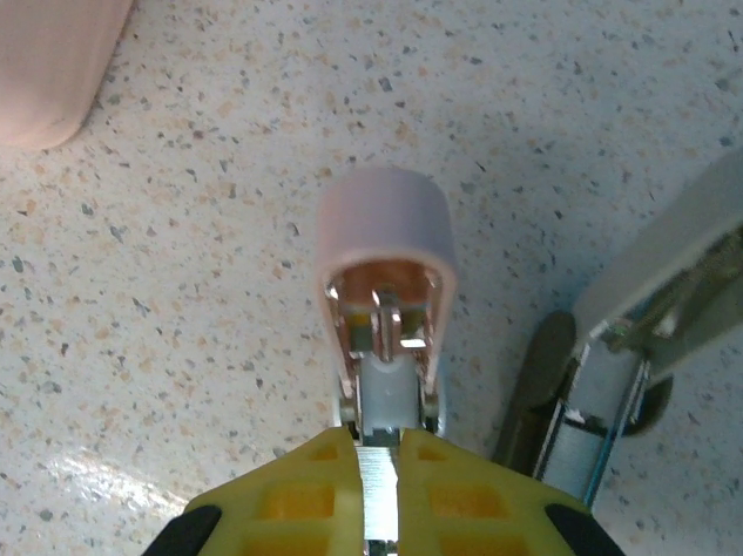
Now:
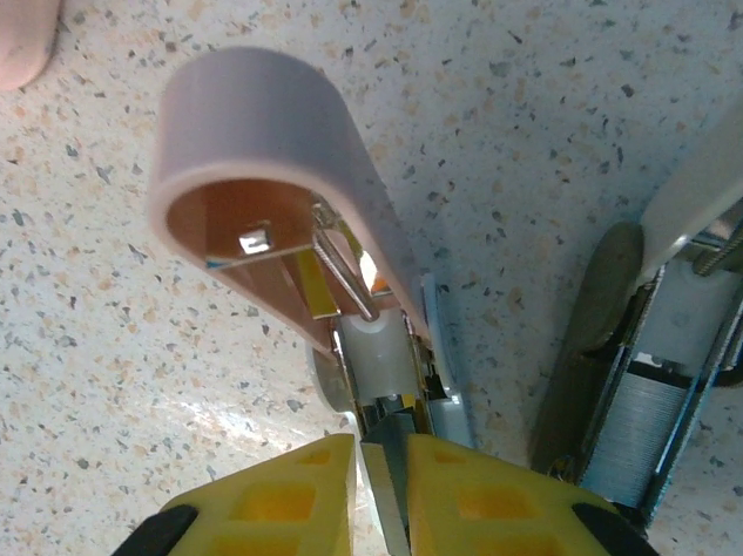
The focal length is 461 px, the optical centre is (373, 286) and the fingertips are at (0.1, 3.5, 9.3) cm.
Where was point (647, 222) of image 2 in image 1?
[576, 309]
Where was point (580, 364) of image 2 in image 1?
[525, 418]
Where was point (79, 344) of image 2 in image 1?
[64, 390]
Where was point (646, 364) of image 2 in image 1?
[575, 418]
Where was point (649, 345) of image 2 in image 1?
[578, 403]
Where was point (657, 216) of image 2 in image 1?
[584, 307]
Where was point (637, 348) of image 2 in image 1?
[570, 405]
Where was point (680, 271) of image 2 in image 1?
[599, 348]
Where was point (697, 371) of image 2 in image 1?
[611, 424]
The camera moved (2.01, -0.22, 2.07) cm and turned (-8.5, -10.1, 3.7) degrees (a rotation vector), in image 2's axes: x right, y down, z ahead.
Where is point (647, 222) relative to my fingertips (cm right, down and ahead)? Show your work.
Match in image 1: (576, 309)
Lens distortion: small
With the camera's turn undone = (576, 309) rotated by (8.5, 10.1, -3.7) degrees = (683, 222)
Shift in x = 683 - 647 = 36 px
Pixels from centre = 683 - 373 = 310 px
Depth = (focal length * move right - pixels from centre * move ahead) / shift = (461 * 2.01 - 310 * 2.07) / 36 = (926.61 - 641.7) / 36 = 284.91 / 36 = 7.9 cm
Right of the camera = (x - centre x) * depth / focal length = (647 - 373) * 7.9 / 461 = 4.7 cm
Down from the camera = (y - centre y) * depth / focal length = (222 - 286) * 7.9 / 461 = -1.1 cm
Offset = (right, down, depth) - fingertips = (4.7, -1.1, 7.9) - (0.1, 3.5, 9.3) = (4.6, -4.6, -1.4) cm
If I closed now, would that point be between the fingertips? no
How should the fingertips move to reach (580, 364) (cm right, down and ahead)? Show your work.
Match in image 1: (525, 418)
Lens distortion: small
With the camera's turn undone = (525, 418) rotated by (8.5, 10.1, -3.7) degrees = (622, 341)
Shift in x = 622 - 580 = 42 px
Pixels from centre = 622 - 373 = 249 px
Depth = (focal length * move right - pixels from centre * move ahead) / shift = (461 * 2.01 - 249 * 2.07) / 42 = (926.61 - 515.43) / 42 = 411.18 / 42 = 9.8 cm
Right of the camera = (x - centre x) * depth / focal length = (580 - 373) * 9.8 / 461 = 4.4 cm
Down from the camera = (y - centre y) * depth / focal length = (364 - 286) * 9.8 / 461 = 1.7 cm
Offset = (right, down, depth) - fingertips = (4.4, 1.7, 9.8) - (0.1, 3.5, 9.3) = (4.3, -1.8, 0.5) cm
If I closed now, would that point be between the fingertips? maybe
